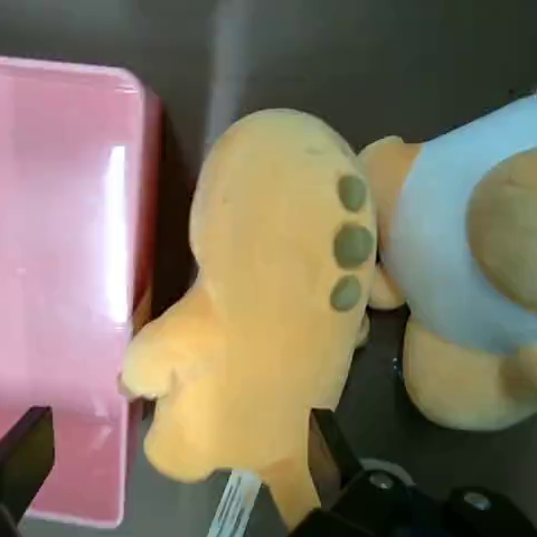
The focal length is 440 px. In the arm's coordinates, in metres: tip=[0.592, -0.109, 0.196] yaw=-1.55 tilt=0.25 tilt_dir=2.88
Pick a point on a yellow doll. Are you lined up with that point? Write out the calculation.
Yellow doll: at (251, 352)
Going straight down, the gripper lands at: (206, 304)
Gap right in the picture ~ 0.026 m
Gap up in the picture ~ -0.023 m
Picture right, in the arm's axes = (cos(yaw), sin(yaw)) = (cos(-1.55), sin(-1.55)) = (0.021, -1.000)
Picture up, in the arm's axes = (-sin(yaw), cos(yaw)) = (1.000, 0.021)
Move = gap right * picture right + gap up * picture up = 0.026 * (0.021, -1.000) + (-0.023) * (1.000, 0.021) = (-0.022, -0.026) m
New position = tip + move = (0.592, -0.109) + (-0.022, -0.026) = (0.570, -0.135) m
Length of the move = sqrt((-0.022)**2 + (-0.026)**2) = 0.034 m
Lined up (within 0.02 m)? 0.034 >= 0.02, so no
